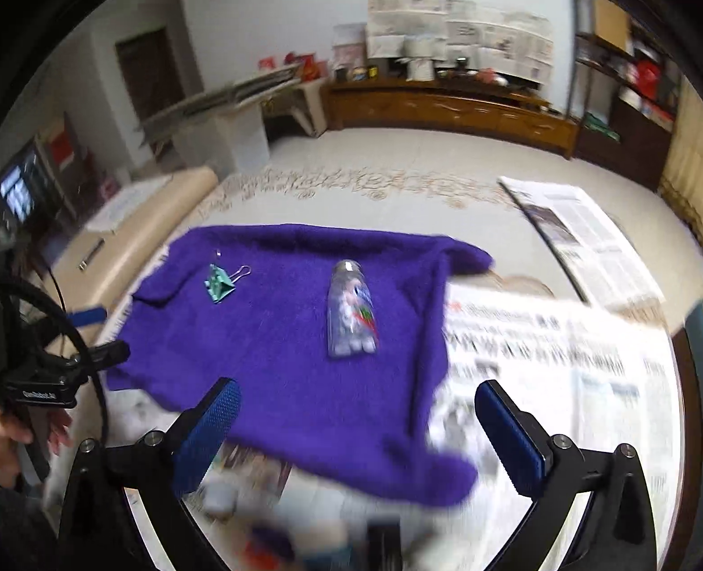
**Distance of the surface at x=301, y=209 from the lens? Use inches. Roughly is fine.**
The camera is 15in from the surface at x=301, y=209.

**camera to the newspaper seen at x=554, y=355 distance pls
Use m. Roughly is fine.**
0.19m from the camera.

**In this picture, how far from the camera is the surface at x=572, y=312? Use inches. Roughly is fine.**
Depth: 8in.

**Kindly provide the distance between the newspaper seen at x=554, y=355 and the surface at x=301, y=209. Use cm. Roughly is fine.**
I get 36cm.

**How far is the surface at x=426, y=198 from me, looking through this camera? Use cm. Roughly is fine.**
I'd say 37cm.

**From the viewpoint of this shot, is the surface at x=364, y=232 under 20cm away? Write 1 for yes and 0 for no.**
0

